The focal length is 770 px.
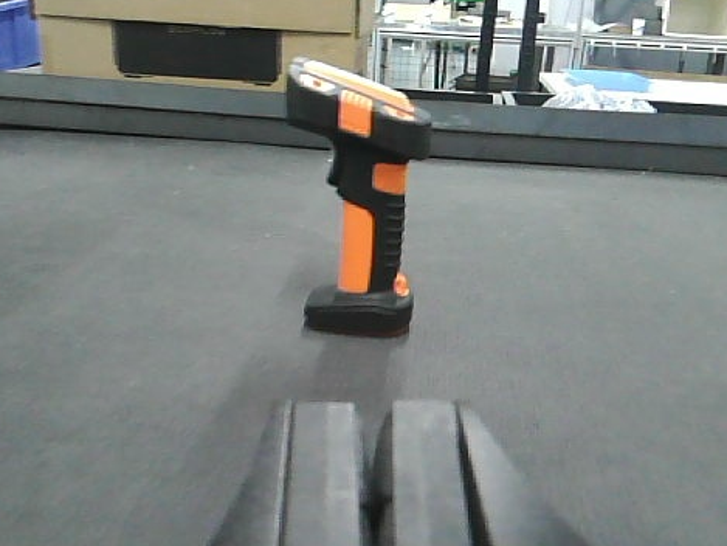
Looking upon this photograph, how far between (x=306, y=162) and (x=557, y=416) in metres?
0.650

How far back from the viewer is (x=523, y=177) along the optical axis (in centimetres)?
100.0

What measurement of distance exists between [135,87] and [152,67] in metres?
0.043

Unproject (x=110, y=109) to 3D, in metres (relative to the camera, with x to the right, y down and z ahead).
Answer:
(-0.376, -0.245, 1.138)

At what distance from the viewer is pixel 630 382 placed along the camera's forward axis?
0.498 m

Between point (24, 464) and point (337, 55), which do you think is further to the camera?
point (337, 55)

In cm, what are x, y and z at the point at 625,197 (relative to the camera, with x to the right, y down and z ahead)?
(31.8, -9.1, 91.9)

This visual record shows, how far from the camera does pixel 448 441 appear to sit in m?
0.101

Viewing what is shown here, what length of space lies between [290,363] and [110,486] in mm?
152

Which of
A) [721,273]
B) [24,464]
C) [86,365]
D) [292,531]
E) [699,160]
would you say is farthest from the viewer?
[699,160]

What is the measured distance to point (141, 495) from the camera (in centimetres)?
36.9

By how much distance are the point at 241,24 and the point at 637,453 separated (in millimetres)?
882

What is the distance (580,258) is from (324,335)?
0.298 meters

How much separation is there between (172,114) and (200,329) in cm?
67.1

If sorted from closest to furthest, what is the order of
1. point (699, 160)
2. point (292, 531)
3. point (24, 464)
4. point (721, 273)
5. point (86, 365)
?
point (292, 531) → point (24, 464) → point (86, 365) → point (721, 273) → point (699, 160)

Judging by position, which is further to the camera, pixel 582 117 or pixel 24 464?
pixel 582 117

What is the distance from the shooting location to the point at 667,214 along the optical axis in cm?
86.3

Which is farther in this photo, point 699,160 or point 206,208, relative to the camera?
point 699,160

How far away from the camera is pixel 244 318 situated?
0.562m

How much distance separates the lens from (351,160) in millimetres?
515

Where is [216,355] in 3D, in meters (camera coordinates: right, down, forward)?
(-0.097, 0.055, 0.507)

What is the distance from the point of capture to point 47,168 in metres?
0.945

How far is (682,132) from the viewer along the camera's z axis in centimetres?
105.2
